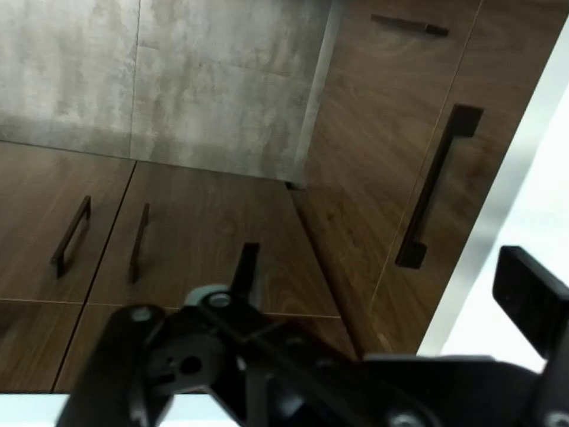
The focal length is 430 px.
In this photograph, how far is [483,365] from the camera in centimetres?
9.4

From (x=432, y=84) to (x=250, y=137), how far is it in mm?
702

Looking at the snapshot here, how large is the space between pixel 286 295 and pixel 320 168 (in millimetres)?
419

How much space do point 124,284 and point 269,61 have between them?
0.727 meters

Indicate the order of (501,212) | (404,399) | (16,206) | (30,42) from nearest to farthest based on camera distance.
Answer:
(404,399) < (501,212) < (16,206) < (30,42)

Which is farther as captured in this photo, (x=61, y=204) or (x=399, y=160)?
(x=61, y=204)

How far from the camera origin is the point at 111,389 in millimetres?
85

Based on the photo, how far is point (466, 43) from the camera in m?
0.532

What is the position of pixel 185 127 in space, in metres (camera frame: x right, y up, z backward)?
(-0.269, 0.234, -1.189)

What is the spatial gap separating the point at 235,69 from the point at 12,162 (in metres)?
0.563

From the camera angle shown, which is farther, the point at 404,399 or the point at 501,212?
the point at 501,212

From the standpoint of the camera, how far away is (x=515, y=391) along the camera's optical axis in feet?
0.279

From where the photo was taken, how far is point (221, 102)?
117.5cm

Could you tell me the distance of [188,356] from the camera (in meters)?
0.114

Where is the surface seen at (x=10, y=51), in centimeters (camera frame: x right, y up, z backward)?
(-64.4, 38.0, -104.2)

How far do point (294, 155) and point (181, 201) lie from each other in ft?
1.413

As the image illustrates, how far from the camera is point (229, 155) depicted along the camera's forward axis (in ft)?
4.086

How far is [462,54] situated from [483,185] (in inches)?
7.11

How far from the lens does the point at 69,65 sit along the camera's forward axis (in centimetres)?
107.5

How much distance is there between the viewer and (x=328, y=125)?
1.045 metres

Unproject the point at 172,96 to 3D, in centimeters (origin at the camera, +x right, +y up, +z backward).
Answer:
(-29.3, 30.6, -114.6)

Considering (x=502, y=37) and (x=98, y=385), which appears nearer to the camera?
(x=98, y=385)

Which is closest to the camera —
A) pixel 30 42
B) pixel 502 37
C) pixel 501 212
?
pixel 501 212
